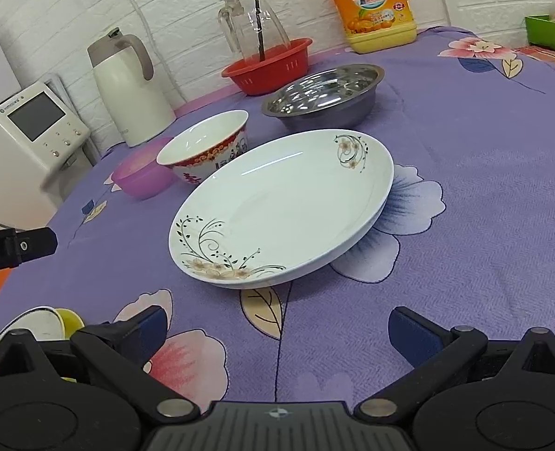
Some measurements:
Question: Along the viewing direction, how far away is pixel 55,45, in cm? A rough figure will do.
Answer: Approximately 67 centimeters.

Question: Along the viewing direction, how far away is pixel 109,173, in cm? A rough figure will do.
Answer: Approximately 61 centimeters.

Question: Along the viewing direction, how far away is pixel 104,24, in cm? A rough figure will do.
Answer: Approximately 65 centimeters.

